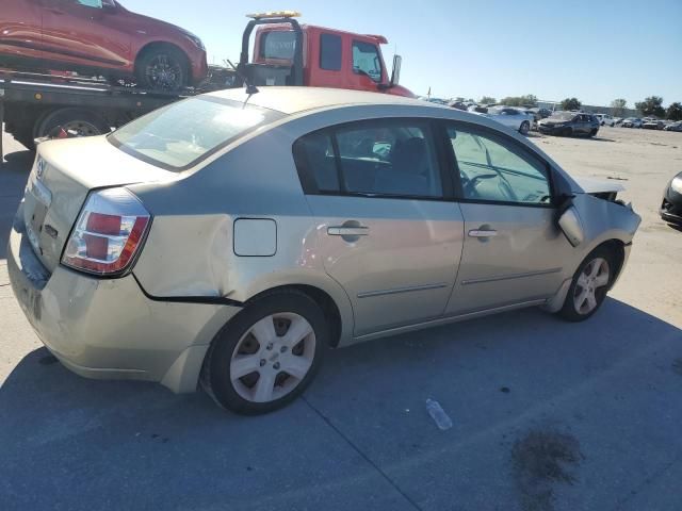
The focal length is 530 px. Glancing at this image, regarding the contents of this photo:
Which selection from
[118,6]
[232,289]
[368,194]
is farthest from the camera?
[118,6]

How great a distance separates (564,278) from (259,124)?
2582 millimetres

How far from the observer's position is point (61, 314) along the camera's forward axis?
223cm

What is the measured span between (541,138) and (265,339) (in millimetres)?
27693

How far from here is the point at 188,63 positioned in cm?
888

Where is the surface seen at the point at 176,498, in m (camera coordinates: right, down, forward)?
(-0.66, 0.98, 2.13)

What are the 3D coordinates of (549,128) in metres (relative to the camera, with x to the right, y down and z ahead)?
(12.43, -7.60, 31.55)

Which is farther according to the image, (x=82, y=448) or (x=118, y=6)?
(x=118, y=6)

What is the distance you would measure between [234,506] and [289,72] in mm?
8135

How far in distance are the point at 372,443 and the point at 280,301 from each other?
0.83m

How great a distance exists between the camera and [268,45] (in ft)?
32.1

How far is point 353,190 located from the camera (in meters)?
2.73

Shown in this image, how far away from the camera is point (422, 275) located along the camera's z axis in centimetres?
302

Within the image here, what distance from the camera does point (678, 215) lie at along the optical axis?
24.9 feet

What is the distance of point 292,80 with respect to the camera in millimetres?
9008

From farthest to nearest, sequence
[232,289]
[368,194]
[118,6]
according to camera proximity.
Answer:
[118,6] > [368,194] > [232,289]

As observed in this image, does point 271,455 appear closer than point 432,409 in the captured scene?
Yes

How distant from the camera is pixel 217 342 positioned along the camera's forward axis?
2.45 m

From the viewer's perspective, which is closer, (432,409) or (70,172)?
(70,172)

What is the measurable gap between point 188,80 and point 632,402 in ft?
27.3

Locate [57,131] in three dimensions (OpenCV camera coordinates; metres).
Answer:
(-4.01, -1.75, 7.46)

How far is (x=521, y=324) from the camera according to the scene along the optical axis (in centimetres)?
415

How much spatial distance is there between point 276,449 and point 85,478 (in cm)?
81
